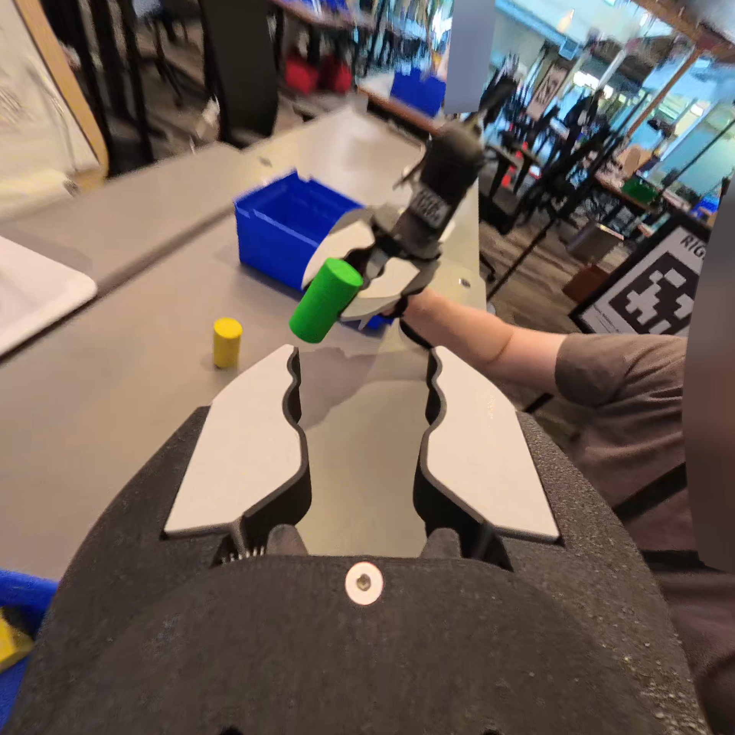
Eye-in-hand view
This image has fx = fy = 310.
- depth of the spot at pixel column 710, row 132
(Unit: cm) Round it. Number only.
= 443
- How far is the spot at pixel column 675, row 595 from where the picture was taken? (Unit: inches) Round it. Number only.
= 11
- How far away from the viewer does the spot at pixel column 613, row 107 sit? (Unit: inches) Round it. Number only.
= 184
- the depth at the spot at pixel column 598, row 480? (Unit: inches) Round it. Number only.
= 15
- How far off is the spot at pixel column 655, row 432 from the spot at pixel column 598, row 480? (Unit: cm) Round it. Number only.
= 9
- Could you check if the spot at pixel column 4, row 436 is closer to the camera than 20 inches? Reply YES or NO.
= YES.
